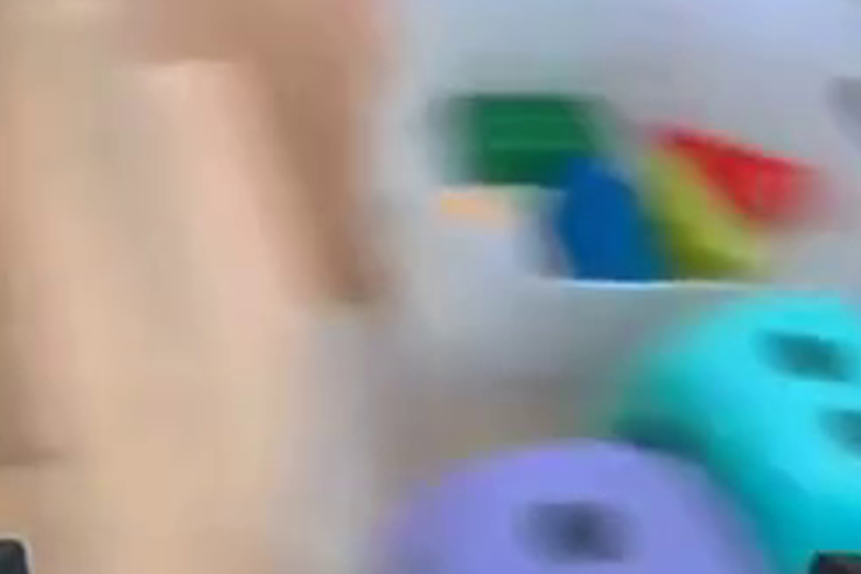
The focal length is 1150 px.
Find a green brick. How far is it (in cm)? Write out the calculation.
Position in the image: (519, 131)
Opposite edges: (460, 140), (600, 140)
Span in the image = 600 - 460 = 140 px
Physical span ≈ 5.7 cm
Distance = focal length × physical span / span in the image = 1150 × 5.7 / 140 = 46.8 cm
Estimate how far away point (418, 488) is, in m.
0.369
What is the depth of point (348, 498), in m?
0.362
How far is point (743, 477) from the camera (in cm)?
29.2
